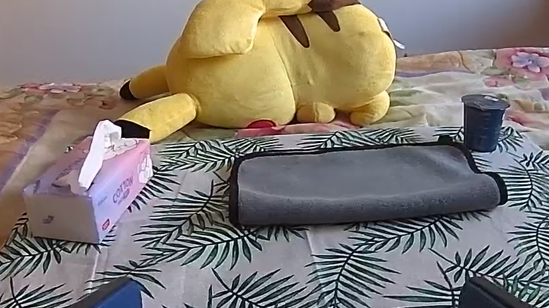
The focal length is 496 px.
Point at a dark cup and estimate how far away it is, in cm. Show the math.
Location: (483, 121)
Opposite edges: (485, 95), (485, 152)
Size in the image = 152 − 95 = 57 px
Real size ≈ 7.6 cm
Distance = focal length × real size / size in the image = 496 × 7.6 / 57 = 66.1 cm
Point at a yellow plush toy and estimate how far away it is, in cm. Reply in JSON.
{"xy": [287, 67], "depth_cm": 76.2}
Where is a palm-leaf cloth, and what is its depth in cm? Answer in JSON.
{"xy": [300, 305], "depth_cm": 36.6}
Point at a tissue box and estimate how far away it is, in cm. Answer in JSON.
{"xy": [91, 189], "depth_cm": 43.0}
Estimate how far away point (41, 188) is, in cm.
43.1
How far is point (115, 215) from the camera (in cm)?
47.3
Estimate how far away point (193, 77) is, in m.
0.725
